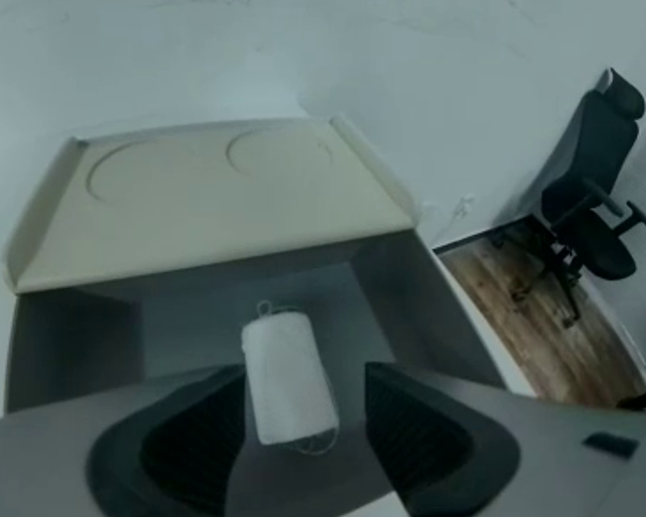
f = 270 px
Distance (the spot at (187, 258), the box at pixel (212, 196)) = 43 millimetres
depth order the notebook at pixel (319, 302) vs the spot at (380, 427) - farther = No notebook in view
